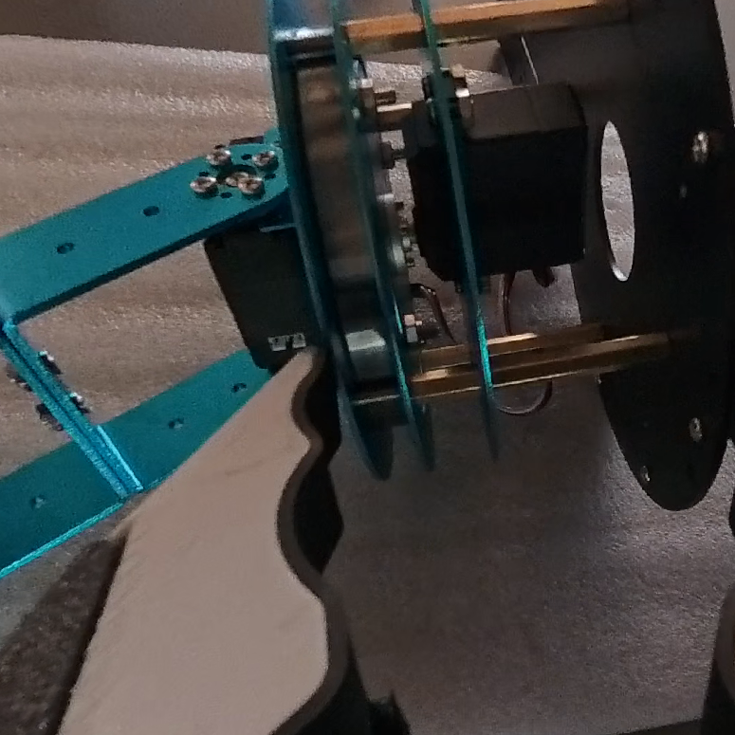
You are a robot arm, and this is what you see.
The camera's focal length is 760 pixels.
How far are point <177, 25> and point <103, 727> from each other in inches? Just the number.
13

In three-dimensional space, how far apart are point <303, 523> and point <671, 718> in inches? Just the number.
6

Between point <177, 25> and point <510, 175>, which is further from where the shot was taken?
point <177, 25>

camera-to-point <671, 718> minus camera-to-point <303, 523> in inches? Just the number.
3

Please compare point <103, 727> and point <495, 252> and say which is nearer to the camera.
point <103, 727>

Along the viewing direction, how far away is point <725, 553> in inches? Just the number.
8

